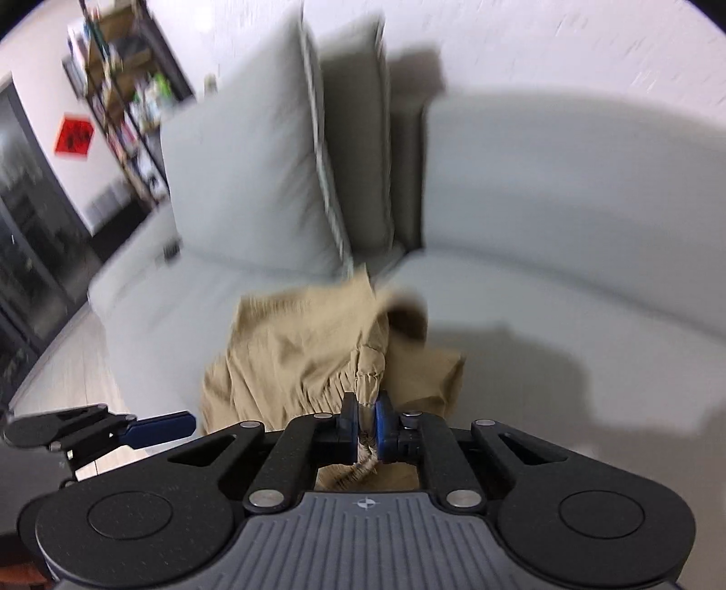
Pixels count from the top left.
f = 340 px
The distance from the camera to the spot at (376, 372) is 5.3 inches.
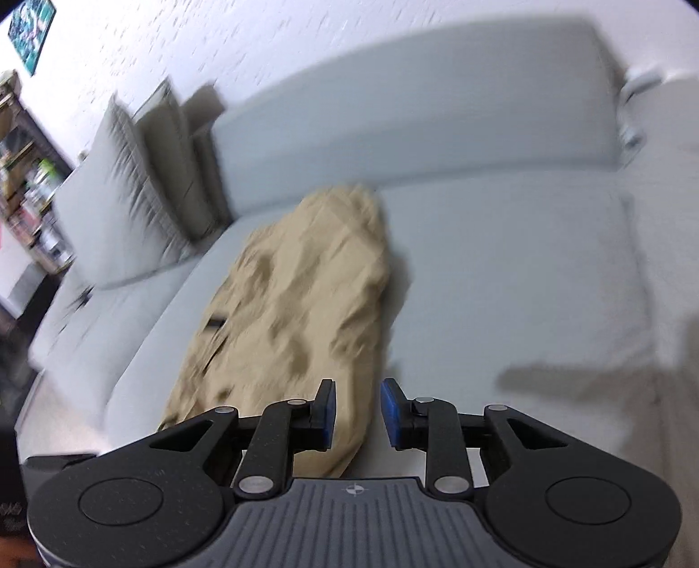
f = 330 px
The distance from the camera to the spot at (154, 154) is 29.6 inches.
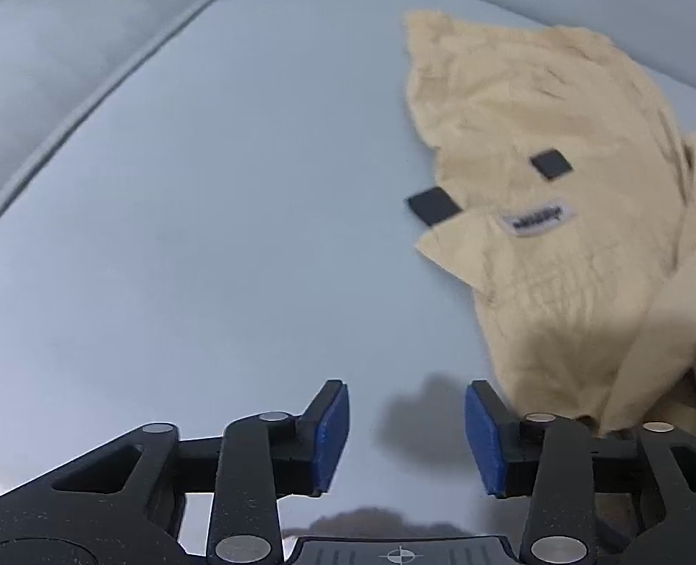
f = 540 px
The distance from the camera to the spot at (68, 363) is 10.9 inches.
